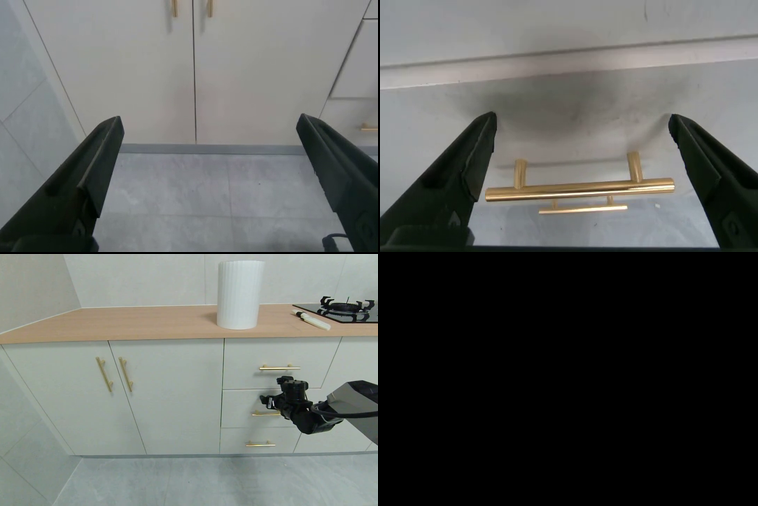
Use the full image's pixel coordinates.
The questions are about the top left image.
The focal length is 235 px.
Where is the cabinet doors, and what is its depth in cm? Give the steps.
Pixel: (267, 65)
Endpoints: (195, 72), (338, 72)
Apparent size = 338 - 195 = 143 px
Physical size: about 41.3 cm
Distance = focal length * physical size / apparent size = 235 * 41.3 / 143 = 67.9 cm
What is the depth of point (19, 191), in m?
0.626
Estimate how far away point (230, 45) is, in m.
0.632
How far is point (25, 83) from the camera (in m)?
0.640
